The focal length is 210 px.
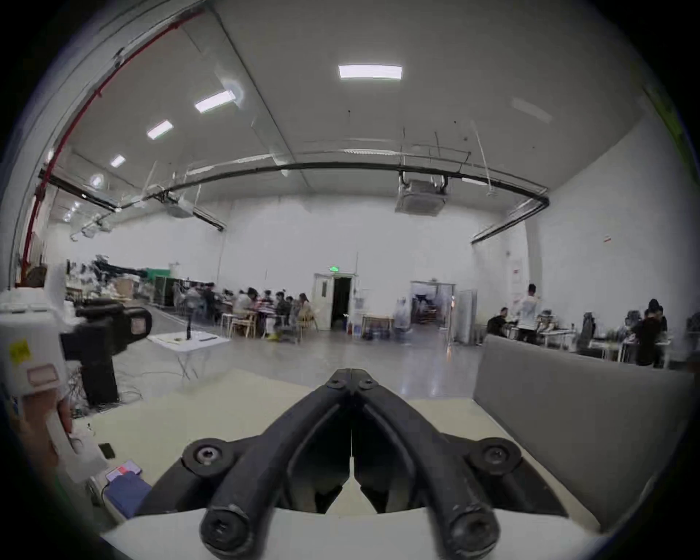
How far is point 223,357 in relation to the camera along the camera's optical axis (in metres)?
2.82

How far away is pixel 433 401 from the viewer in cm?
122.7

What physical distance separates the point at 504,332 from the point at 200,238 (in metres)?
11.94

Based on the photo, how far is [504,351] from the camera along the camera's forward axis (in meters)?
0.96

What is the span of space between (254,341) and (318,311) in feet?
10.29

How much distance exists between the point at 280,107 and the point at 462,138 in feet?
14.22

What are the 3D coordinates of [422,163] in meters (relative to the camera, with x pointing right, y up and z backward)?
(1.988, 3.199, -4.910)

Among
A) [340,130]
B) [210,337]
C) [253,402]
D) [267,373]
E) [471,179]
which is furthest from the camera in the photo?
[340,130]

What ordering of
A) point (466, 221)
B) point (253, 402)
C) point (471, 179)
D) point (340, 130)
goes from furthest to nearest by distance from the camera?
point (466, 221)
point (340, 130)
point (471, 179)
point (253, 402)

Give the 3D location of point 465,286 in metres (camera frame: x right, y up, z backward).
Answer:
(4.229, -0.228, -6.857)

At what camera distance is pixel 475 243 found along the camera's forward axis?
697.6cm

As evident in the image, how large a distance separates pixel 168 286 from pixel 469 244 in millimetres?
11262

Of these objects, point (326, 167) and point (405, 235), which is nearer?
point (326, 167)

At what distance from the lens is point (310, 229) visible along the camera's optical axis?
297.14 inches

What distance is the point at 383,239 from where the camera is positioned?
7.32 m

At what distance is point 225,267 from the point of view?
7641 millimetres

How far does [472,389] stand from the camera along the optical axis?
8.006ft

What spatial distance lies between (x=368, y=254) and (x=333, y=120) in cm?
452.4

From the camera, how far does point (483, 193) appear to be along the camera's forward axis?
19.540 ft

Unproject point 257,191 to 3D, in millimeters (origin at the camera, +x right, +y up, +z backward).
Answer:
(-3771, 3612, -7388)

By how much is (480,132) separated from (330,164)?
3688 mm

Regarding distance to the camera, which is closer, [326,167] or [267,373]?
[267,373]

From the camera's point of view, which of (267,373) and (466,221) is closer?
(267,373)
